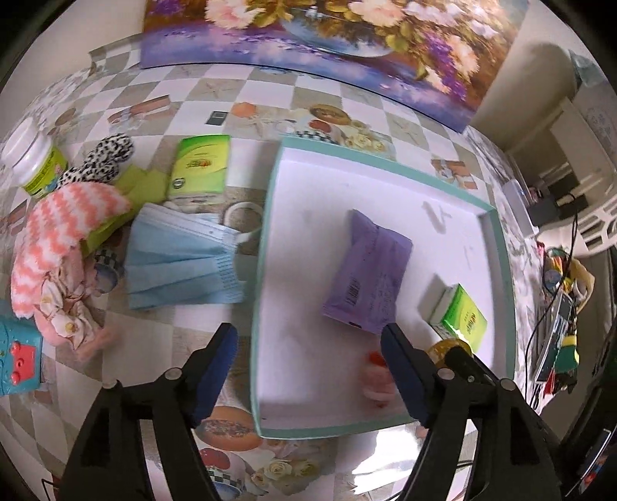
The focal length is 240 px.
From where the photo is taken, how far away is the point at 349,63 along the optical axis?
10.14 inches

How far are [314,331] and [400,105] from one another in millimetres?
375

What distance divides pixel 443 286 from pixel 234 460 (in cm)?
25.4

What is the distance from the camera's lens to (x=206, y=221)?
0.535 feet

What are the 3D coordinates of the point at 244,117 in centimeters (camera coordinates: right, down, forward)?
(-7.0, -16.5, 22.2)

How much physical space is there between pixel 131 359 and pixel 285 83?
36.3cm

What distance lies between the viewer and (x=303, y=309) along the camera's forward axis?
17.8 centimetres

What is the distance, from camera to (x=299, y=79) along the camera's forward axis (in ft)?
0.875

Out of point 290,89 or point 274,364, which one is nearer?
point 274,364

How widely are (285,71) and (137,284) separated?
0.342m

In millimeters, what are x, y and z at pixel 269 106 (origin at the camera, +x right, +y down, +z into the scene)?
(-45, -188, 234)

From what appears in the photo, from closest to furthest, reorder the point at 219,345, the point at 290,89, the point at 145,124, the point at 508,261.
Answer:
the point at 219,345 → the point at 145,124 → the point at 508,261 → the point at 290,89

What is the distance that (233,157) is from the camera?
0.667 feet

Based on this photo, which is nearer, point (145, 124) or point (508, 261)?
point (145, 124)

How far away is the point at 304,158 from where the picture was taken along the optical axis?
0.210 m

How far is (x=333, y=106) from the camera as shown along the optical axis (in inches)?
10.24

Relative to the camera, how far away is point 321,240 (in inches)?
7.77

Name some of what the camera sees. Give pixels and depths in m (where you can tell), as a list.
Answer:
- blue face mask (185, 262): 0.144 m
- pink striped sock (58, 239)
